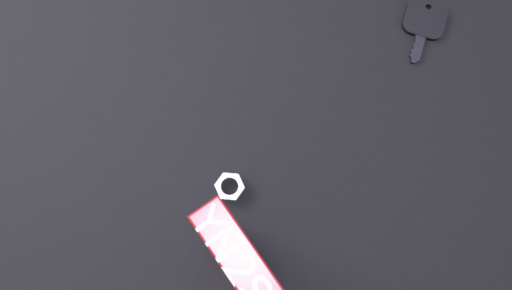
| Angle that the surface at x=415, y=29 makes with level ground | 1° |
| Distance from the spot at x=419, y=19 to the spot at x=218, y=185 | 176 millimetres |
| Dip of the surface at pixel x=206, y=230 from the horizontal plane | 0° |
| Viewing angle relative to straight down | 14° |
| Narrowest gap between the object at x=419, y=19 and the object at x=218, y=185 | 137 millimetres |
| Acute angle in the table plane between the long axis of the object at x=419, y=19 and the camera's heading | 16° |
